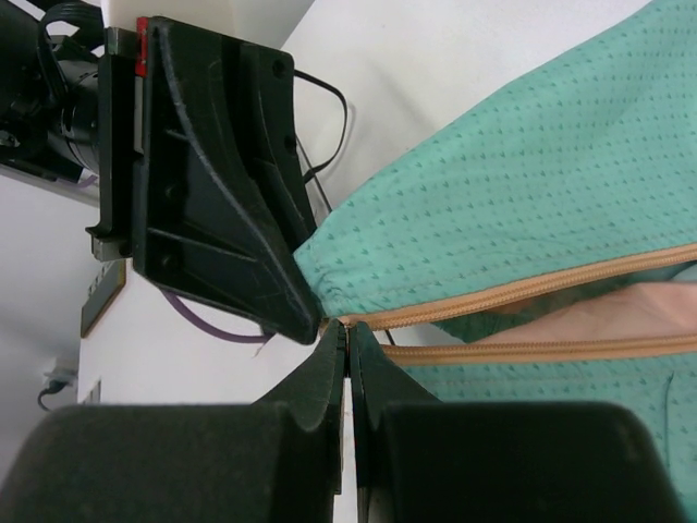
The estimated depth of point (430,118) from the camera is 34.3 centimeters.
Between point (196,392) and point (235,229), the object deeper in the scene is point (196,392).
The camera is separated from point (571,76) by 19.6 centimeters.
Point (247,60) and point (235,229) are 7.4 centimeters apart.
The camera depth at point (618,70) is 20.2 centimeters.
Measured from the camera, point (611,289) is 20.3 centimeters away.
In camera coordinates, point (247,60) has a depth of 18.4 centimeters.
